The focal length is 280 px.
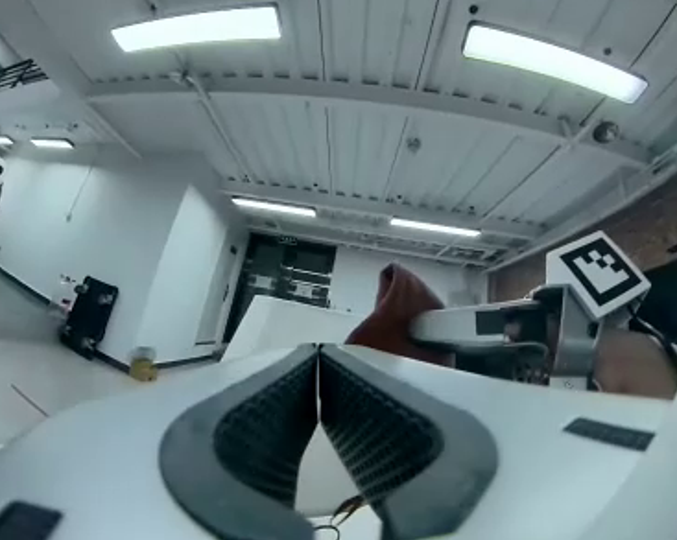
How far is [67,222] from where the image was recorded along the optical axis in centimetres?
278.9

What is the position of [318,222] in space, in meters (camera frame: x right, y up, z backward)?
(-0.334, 0.791, -4.559)

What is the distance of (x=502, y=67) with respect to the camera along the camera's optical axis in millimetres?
1461

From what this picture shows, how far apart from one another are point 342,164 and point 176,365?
11.580 feet

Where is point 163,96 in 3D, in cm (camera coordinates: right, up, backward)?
(-158.4, 150.8, -188.7)

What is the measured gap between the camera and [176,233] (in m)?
3.016

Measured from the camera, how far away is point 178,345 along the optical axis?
352.0 cm

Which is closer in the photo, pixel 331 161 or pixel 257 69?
pixel 257 69

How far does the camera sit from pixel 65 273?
2680mm

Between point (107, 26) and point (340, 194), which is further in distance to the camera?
point (340, 194)

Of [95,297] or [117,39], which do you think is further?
[95,297]

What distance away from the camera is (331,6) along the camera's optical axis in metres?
1.224

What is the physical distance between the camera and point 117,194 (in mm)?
2922

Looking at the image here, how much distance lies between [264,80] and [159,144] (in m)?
2.109

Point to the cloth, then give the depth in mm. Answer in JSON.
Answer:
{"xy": [395, 308], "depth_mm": 236}

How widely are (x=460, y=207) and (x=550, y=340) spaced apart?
3815 millimetres

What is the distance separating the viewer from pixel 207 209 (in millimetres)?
3605

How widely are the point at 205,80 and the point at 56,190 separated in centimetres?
326.1
